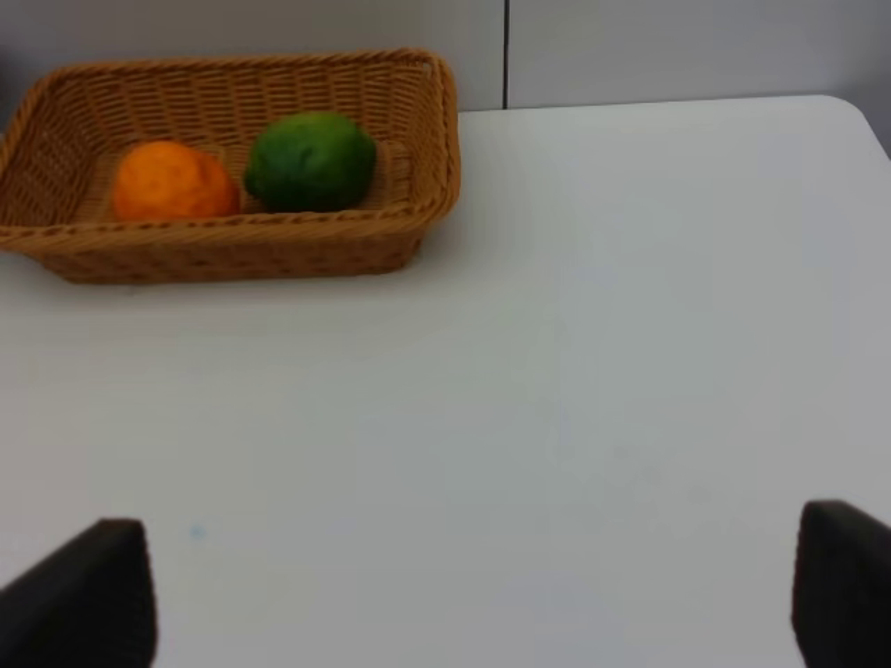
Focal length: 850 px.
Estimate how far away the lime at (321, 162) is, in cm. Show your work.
Physical size: about 8.1 cm
Edge pixels: (249, 162), (373, 162)
Size in the image = 373 - 249 = 124 px
Depth = focal length * physical size / size in the image = 850 * 8.1 / 124 = 55.5 cm
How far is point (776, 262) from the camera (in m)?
0.552
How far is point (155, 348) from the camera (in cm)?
51.6
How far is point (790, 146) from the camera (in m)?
0.637
